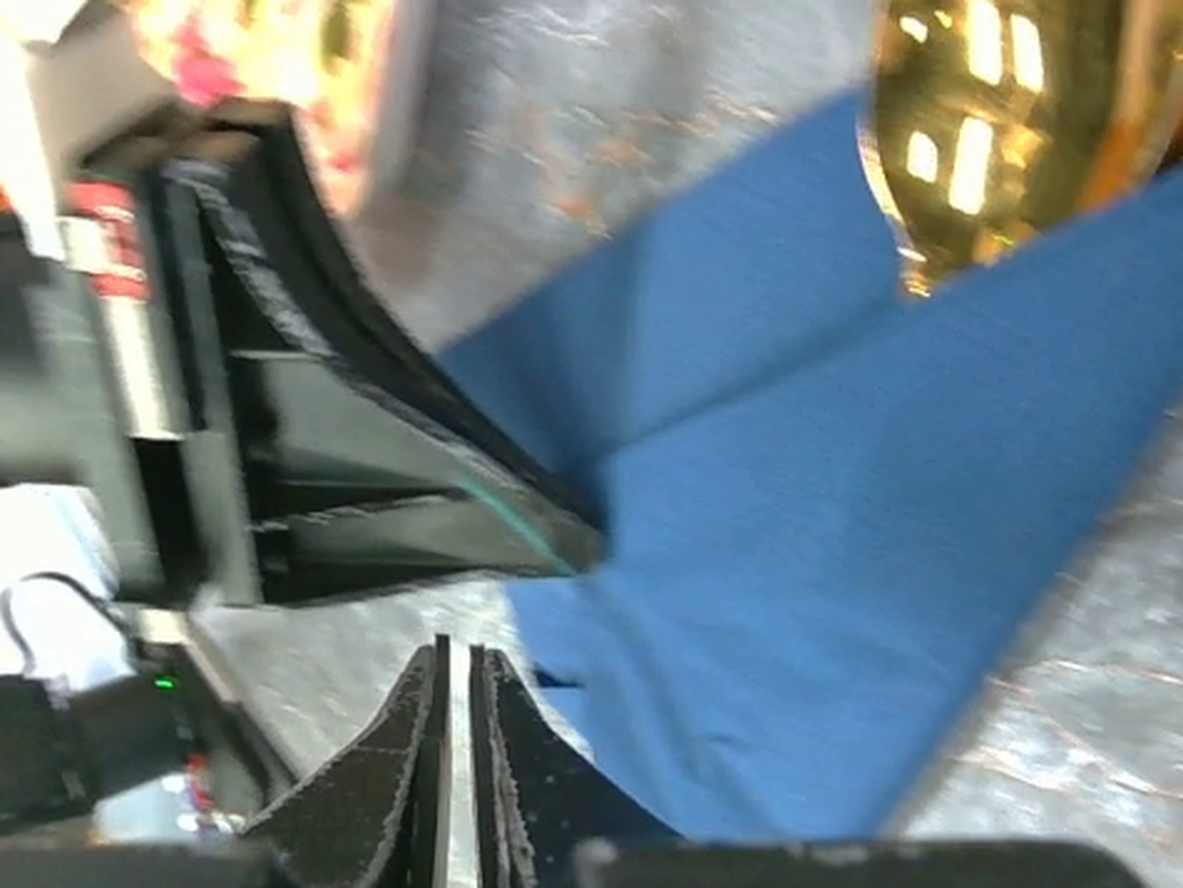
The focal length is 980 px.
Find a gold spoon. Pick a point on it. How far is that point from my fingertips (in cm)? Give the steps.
Where the fingertips would meet: pixel (459, 671), depth ~ 14.9 cm
Gold spoon: pixel (1032, 53), depth ~ 13.1 cm
Forward = object depth - fingertip depth = 13.1 - 14.9 = -1.8 cm
Right of the fingertips ~ 7.8 cm
Down from the fingertips ~ -8.6 cm
Distance = sqrt(forward**2 + right**2 + down**2) = sqrt((-1.8)**2 + 7.8**2 + (-8.6)**2) = 11.7 cm
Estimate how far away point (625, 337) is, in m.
0.212
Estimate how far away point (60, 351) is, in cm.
17.4
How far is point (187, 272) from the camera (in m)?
0.173
